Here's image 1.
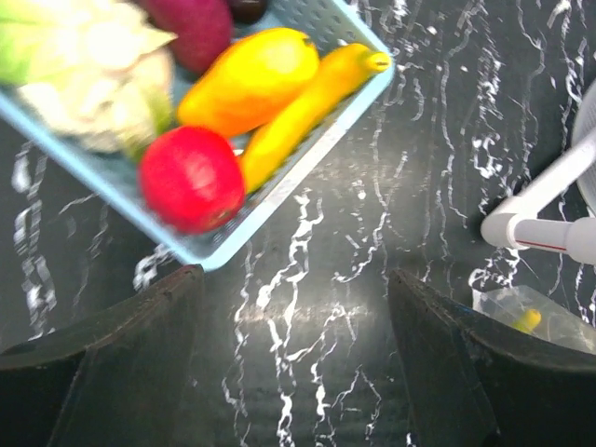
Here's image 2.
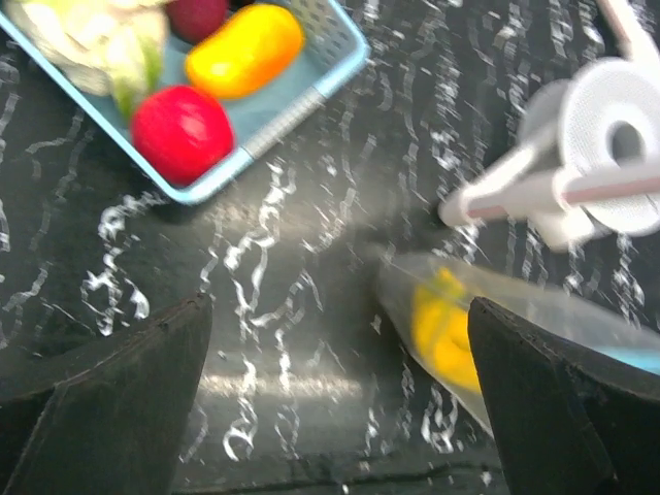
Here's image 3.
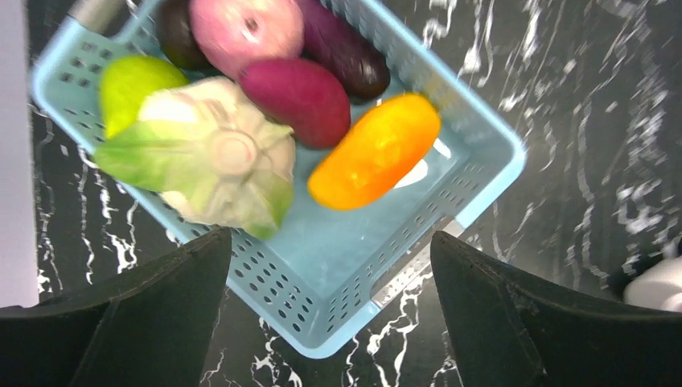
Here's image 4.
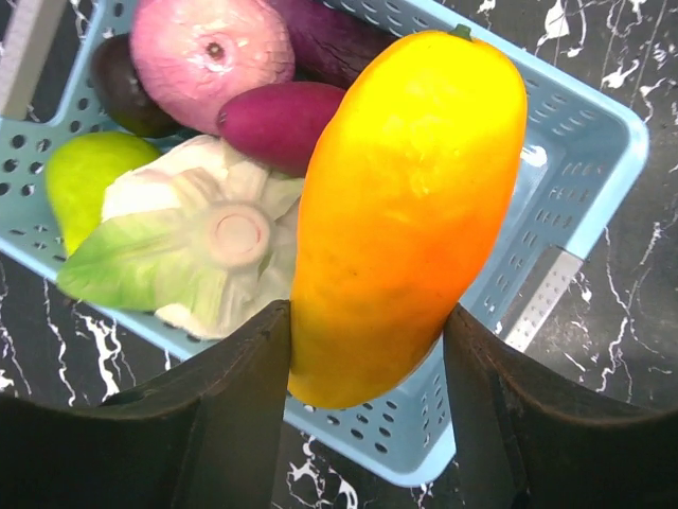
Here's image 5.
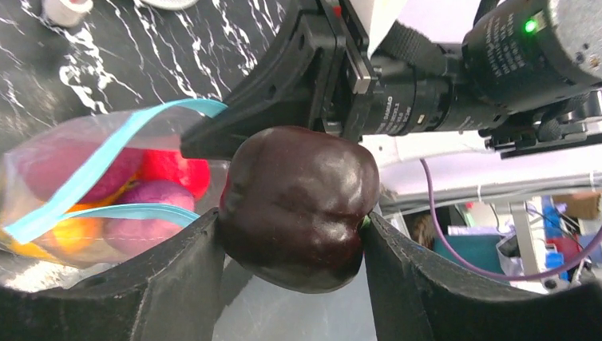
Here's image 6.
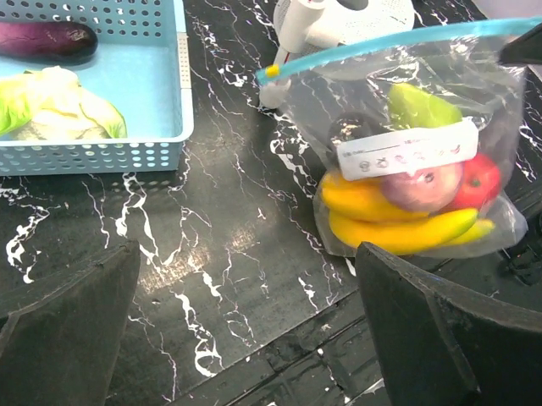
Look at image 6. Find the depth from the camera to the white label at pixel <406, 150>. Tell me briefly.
Maybe 0.323 m.

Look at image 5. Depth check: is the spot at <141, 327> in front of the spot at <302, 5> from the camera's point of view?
yes

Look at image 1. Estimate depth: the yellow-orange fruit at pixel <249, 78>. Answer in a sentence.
The camera is 0.280 m from the yellow-orange fruit at pixel <249, 78>.

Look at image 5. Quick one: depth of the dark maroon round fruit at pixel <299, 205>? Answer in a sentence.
It's 0.120 m away.

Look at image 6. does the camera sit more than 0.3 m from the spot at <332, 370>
yes

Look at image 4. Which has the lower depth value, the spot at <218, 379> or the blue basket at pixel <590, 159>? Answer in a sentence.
It looks like the spot at <218, 379> is nearer.

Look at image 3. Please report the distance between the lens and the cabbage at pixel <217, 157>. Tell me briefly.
Looks like 0.234 m.

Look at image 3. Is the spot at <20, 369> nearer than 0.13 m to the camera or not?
yes

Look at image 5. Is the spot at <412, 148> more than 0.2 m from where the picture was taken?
yes

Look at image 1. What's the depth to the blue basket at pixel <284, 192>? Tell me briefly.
About 0.284 m.

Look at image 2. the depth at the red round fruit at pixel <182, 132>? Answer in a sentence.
That's 0.334 m.

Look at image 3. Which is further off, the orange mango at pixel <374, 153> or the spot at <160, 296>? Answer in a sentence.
The farther one is the orange mango at pixel <374, 153>.

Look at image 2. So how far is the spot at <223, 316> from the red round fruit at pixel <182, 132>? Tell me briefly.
Approximately 0.168 m.

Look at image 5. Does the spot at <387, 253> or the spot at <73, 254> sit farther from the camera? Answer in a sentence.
The spot at <73, 254> is further.

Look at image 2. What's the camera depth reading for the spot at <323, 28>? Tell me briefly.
Close to 0.395 m.

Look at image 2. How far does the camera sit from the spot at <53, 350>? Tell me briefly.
About 0.369 m from the camera.

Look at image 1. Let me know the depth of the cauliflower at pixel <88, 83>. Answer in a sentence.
I'd estimate 0.252 m.

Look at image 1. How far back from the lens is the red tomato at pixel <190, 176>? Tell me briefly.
About 0.272 m.

